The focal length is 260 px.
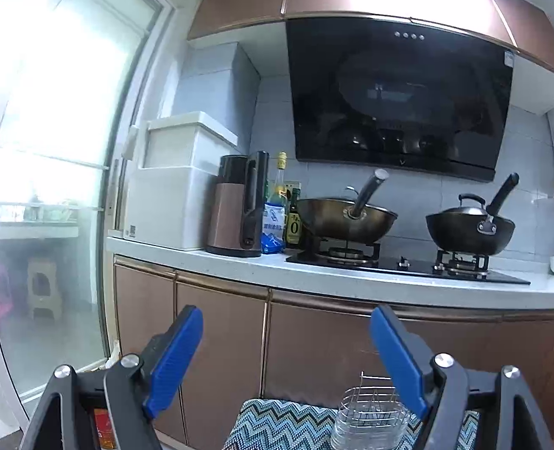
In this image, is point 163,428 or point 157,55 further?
point 157,55

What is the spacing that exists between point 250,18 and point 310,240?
0.928m

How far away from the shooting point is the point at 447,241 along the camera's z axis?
66.5cm

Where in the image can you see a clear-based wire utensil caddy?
(370,420)

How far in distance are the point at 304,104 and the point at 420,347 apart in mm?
986

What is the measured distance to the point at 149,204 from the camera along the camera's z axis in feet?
2.171

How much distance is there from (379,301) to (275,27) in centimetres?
98.0

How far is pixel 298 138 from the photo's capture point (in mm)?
1028

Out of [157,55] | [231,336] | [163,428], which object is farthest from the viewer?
[157,55]

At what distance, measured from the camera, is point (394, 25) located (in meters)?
0.633

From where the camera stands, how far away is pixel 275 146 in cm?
116.9

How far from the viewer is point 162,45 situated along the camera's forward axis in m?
0.918

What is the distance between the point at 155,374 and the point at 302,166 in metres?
1.115

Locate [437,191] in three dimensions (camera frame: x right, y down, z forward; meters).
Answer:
(0.684, -0.152, 0.964)

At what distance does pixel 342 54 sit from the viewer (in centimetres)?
74.8

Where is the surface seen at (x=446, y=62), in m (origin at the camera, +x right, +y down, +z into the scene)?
(0.568, -0.568, 0.625)

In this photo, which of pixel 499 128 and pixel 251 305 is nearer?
pixel 251 305

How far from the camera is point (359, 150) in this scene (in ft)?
3.274
